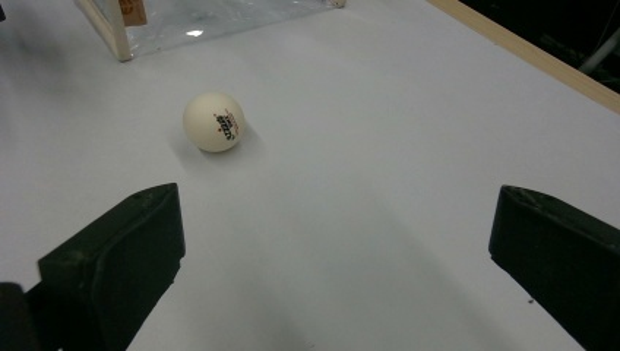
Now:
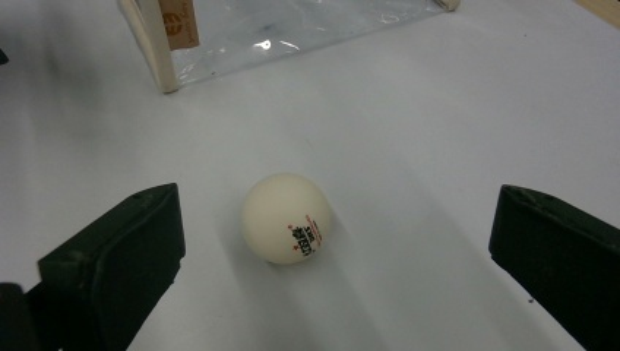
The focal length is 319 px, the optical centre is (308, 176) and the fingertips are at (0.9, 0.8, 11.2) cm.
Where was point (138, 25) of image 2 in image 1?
[94, 16]
